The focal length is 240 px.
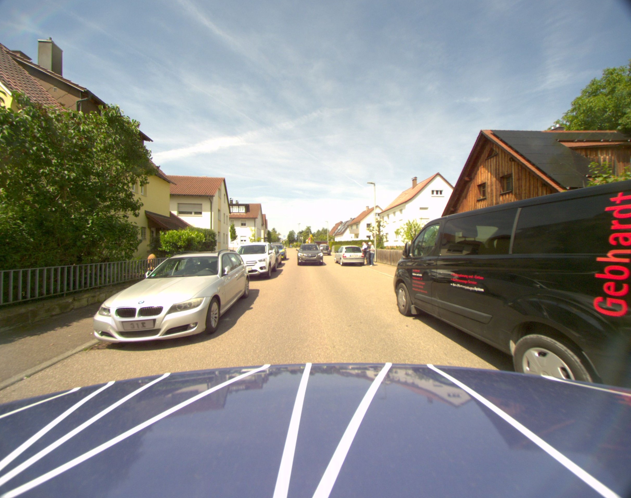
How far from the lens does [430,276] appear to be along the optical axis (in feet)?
12.9

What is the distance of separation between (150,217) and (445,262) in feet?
55.1

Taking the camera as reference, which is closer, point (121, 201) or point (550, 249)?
point (550, 249)

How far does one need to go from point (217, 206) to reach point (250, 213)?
56.7ft

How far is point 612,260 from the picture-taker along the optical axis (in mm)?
1732

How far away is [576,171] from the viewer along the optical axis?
13.1m

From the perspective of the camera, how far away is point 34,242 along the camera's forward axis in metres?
4.64

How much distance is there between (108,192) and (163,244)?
411 cm

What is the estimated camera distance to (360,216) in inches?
2376

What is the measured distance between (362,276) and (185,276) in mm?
8163

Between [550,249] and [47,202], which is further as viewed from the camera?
[47,202]

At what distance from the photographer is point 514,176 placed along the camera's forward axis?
15.4 m

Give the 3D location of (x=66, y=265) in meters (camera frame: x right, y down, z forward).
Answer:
(-5.91, 0.39, 5.42)

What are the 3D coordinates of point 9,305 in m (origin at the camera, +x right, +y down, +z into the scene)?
(-6.10, 1.12, 4.54)

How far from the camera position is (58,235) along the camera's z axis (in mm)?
5267

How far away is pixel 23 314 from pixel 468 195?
24308mm

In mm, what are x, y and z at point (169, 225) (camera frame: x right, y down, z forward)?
(-10142, -1587, 16051)

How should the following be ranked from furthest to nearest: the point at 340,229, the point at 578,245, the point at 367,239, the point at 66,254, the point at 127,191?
1. the point at 340,229
2. the point at 367,239
3. the point at 127,191
4. the point at 66,254
5. the point at 578,245

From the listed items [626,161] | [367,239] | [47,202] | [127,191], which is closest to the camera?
[47,202]

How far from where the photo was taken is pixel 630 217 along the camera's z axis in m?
1.67

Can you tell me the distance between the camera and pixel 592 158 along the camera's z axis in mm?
14195

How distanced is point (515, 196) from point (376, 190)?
28.5 ft
